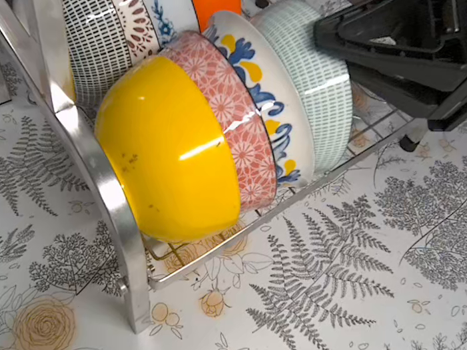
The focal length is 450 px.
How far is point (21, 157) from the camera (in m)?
0.37
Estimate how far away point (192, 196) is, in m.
0.24
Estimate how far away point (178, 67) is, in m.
0.24
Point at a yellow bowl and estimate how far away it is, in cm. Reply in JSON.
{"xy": [161, 139], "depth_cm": 23.3}
